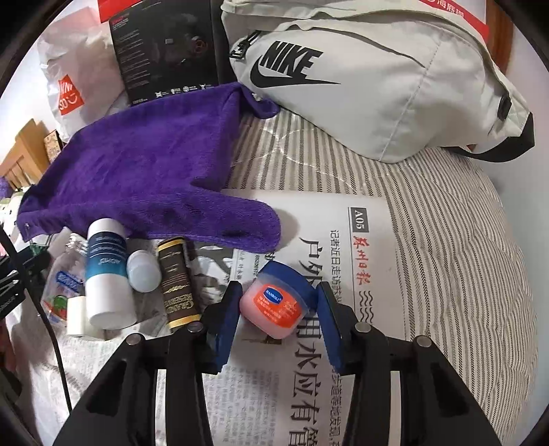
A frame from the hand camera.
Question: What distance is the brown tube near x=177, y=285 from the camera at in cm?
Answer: 12 centimetres or so.

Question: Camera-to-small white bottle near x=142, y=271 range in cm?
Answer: I'd estimate 11 centimetres.

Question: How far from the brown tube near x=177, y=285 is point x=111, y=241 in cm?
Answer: Estimated: 6 centimetres.

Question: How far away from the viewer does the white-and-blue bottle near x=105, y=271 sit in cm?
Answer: It's about 10 centimetres away.

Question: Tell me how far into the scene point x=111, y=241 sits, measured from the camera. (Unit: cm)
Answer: It's 11 centimetres away.

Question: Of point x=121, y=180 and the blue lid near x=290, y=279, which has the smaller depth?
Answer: Pretty sure it's the blue lid near x=290, y=279.

